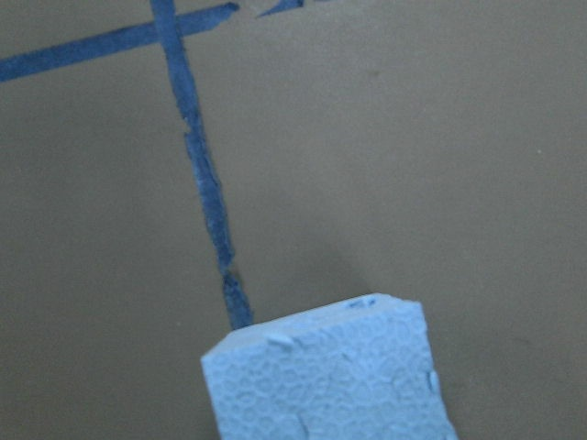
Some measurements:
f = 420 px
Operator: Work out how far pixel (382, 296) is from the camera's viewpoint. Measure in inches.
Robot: ~6.3 inches
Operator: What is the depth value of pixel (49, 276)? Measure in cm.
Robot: ~17.1 centimetres
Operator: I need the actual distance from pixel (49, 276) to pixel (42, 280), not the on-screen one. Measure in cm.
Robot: ~0.3 centimetres
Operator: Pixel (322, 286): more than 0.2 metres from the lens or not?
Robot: no
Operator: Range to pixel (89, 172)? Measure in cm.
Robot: ~17.6 centimetres
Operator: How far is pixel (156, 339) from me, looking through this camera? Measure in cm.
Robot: ~16.8 centimetres
